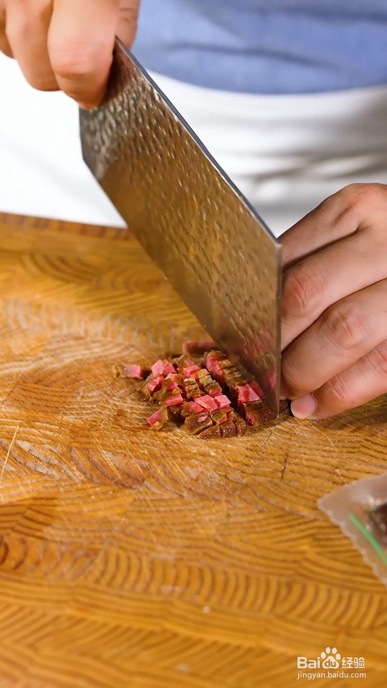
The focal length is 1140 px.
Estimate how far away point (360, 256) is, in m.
0.47
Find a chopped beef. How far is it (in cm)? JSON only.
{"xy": [202, 393], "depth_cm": 49.6}
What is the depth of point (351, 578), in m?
0.42
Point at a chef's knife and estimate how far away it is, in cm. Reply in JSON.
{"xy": [188, 218], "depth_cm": 49.5}
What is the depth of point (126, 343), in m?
0.54
